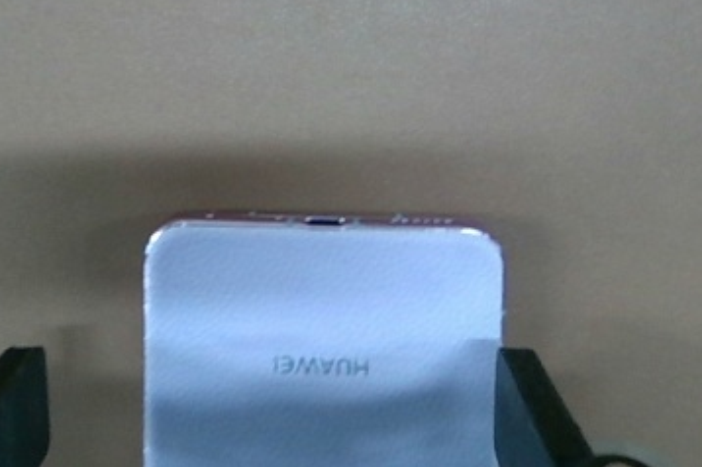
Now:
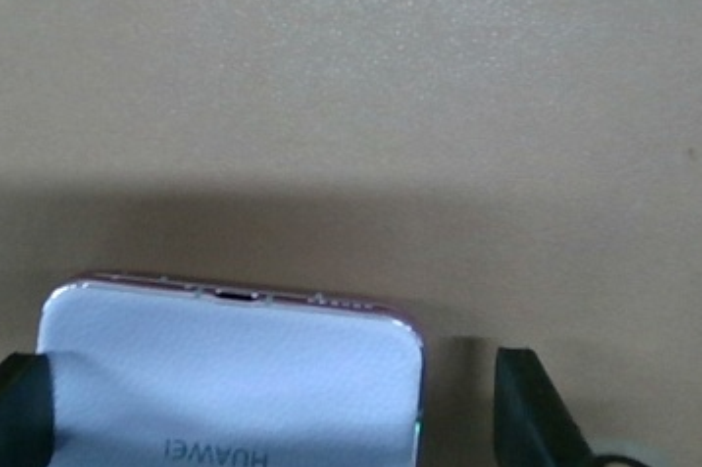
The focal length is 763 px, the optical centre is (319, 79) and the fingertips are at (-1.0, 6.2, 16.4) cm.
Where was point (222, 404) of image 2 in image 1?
[322, 321]
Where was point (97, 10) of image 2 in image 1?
out of view
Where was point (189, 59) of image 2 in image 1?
[253, 6]
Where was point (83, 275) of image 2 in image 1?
[177, 217]
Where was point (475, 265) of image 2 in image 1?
[538, 178]
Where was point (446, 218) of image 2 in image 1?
[506, 136]
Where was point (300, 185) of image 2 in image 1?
[369, 116]
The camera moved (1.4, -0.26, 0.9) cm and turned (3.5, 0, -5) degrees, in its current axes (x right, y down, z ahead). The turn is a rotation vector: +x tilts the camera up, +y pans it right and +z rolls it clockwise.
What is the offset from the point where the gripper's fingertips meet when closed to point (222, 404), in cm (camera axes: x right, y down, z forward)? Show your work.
In image 1: (322, 321)
Lens distortion: small
Corrected for the turn = (322, 321) rotated by (-3.5, 0, 5) degrees = (298, 373)
Parallax in x = 298 − 222 = 76 px
Pixels from centre = 298 − 319 = -21 px
Depth = (focal length × move right − pixels from centre × move ahead) ÷ parallax = (763 × 1.4 − (-21) × 0.9) ÷ 76 = (1068.2 − (-18.9)) ÷ 76 = 1087.1 ÷ 76 = 14.3 cm
Right of the camera = (x − centre x) × depth ÷ focal length = (222 − 319) × 14.3 ÷ 763 = -1.8 cm
Down from the camera = (y − centre y) × depth ÷ focal length = (404 − 79) × 14.3 ÷ 763 = 6.1 cm
Offset = (right, down, depth) − fingertips = (-1.8, 6.1, 14.3) − (-1.0, 6.2, 16.4) = (-0.8, -0.1, -2.1) cm
Between the fingers? yes
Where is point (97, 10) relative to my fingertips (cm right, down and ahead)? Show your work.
In image 1: out of view, so can't triangulate
Depth by eye ≈ 16.0 cm
Right of the camera = (x − centre x) × depth ÷ focal length = (97 − 319) × 16.0 ÷ 763 = -4.7 cm
Down from the camera = (y − centre y) × depth ÷ focal length = (10 − 79) × 16.0 ÷ 763 = -1.4 cm
Offset = (right, down, depth) − fingertips = (-4.7, -1.4, 16.0) − (-1.0, 6.2, 16.4) = (-3.7, -7.6, -0.4) cm
Between the fingers? no
